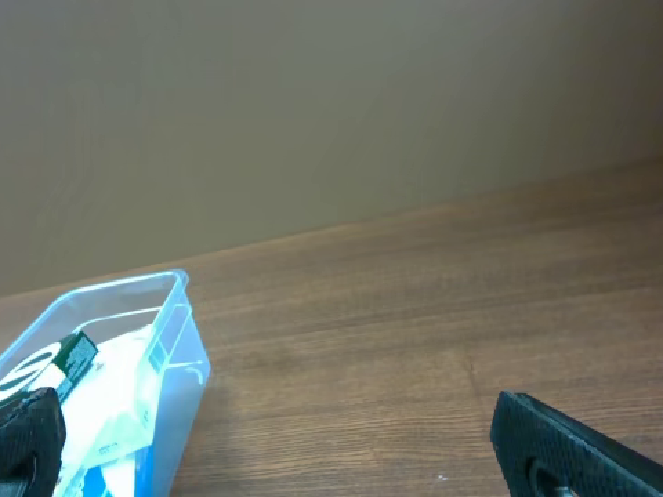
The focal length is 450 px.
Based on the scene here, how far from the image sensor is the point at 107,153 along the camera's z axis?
22.52 inches

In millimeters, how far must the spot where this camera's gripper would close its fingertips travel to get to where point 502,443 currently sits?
45

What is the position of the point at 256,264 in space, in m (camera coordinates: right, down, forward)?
(-0.100, 0.021, 0.586)

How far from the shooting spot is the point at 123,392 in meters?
0.28

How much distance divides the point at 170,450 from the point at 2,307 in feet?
1.71

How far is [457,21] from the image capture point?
20.04 inches

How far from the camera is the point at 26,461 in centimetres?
7.6

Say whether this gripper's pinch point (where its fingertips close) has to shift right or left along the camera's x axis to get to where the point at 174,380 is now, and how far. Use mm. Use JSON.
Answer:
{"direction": "left", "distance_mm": 108}

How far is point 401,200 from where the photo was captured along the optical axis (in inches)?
24.18

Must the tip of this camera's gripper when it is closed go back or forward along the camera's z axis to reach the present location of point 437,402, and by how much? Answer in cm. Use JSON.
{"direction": "forward", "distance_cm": 23.0}

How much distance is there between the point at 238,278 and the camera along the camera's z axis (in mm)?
561

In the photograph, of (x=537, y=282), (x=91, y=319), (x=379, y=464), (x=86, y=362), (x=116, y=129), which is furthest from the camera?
(x=116, y=129)

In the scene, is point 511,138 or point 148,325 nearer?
point 148,325

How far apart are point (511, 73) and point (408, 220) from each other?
0.21 meters

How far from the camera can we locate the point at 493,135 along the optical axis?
574 millimetres

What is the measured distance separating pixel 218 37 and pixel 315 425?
1.422 ft

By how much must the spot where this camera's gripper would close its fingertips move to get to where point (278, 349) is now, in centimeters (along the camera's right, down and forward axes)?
(-4.1, 6.0, 32.1)

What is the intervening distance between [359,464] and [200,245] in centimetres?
43.1

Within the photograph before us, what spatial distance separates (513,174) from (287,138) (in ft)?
0.96

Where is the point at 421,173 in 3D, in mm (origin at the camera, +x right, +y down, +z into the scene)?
(116, -98, 596)

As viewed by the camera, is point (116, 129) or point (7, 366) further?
point (116, 129)

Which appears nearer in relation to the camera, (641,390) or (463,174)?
(641,390)

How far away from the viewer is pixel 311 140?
570 mm

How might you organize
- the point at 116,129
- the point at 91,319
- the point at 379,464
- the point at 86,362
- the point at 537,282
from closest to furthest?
the point at 379,464, the point at 86,362, the point at 91,319, the point at 537,282, the point at 116,129

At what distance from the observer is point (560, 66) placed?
0.54m

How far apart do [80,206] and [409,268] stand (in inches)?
18.24

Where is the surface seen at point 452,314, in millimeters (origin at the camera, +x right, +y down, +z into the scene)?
(106, 58, 408)
